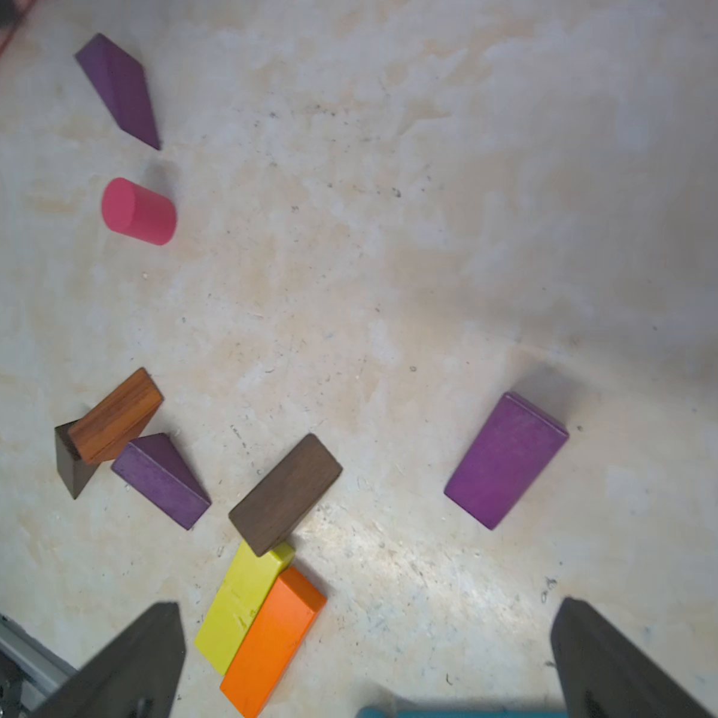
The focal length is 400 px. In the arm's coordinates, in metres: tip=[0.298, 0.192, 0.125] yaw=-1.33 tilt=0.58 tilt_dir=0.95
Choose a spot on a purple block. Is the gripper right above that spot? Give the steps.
Purple block: at (505, 461)
Where the gripper would land: (460, 487)
Error right in the image ≈ 0.020 m
Error up in the image ≈ 0.016 m
Image right, in the arm's axes = (cos(yaw), sin(yaw)) = (cos(-1.33), sin(-1.33)) = (0.238, -0.971)
Image up, in the arm's axes = (-sin(yaw), cos(yaw)) = (0.971, 0.238)
Move = error right × image right + error up × image up = 0.020 × (0.238, -0.971) + 0.016 × (0.971, 0.238) = (0.020, -0.016) m
New position = tip + move = (0.298, 0.192) + (0.020, -0.016) = (0.318, 0.176) m
Distance to move = √(0.020² + (-0.016)²) = 0.026 m
Lined up (within 0.02 m)? 0.026 ≥ 0.02, so no
